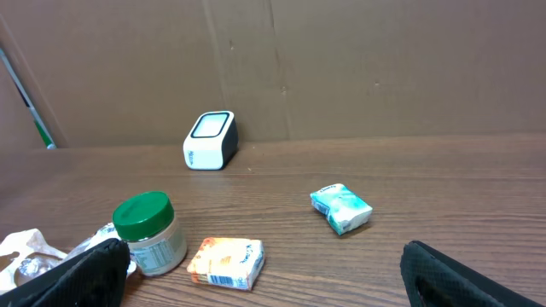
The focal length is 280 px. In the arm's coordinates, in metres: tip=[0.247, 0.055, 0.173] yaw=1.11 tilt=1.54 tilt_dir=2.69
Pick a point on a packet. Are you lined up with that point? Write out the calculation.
Packet: pixel (345, 210)
Spot straight below the gripper: below the picture
Gap right in the picture: about 0.070 m
Gap up in the picture: about 0.210 m
Picture right, in the arm's axes = (cos(yaw), sin(yaw)) = (cos(1.11), sin(1.11)) = (0.445, 0.896)
Picture up, in the arm's axes = (-sin(yaw), cos(yaw)) = (-0.896, 0.445)
Move = gap right * picture right + gap up * picture up = 0.070 * (0.445, 0.896) + 0.210 * (-0.896, 0.445) = (-0.157, 0.156) m
New position = tip + move = (0.247, 0.055) + (-0.157, 0.156) = (0.090, 0.211) m
Distance to move = sqrt((-0.157)^2 + 0.156^2) = 0.221 m
Lined up (within 0.02 m)? 0.221 >= 0.02, so no
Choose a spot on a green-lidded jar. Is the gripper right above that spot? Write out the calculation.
Green-lidded jar: pixel (145, 220)
Spot straight below the gripper: below the picture
Gap right in the picture: about -0.158 m
Gap up in the picture: about 0.169 m
Picture right, in the arm's axes = (cos(yaw), sin(yaw)) = (cos(1.11), sin(1.11)) = (0.445, 0.896)
Picture up, in the arm's axes = (-sin(yaw), cos(yaw)) = (-0.896, 0.445)
Move = gap right * picture right + gap up * picture up = -0.158 * (0.445, 0.896) + 0.169 * (-0.896, 0.445) = (-0.222, -0.066) m
New position = tip + move = (0.247, 0.055) + (-0.222, -0.066) = (0.025, -0.011) m
Distance to move = sqrt((-0.222)^2 + (-0.066)^2) = 0.232 m
Lined up (within 0.02 m)? 0.232 >= 0.02, so no
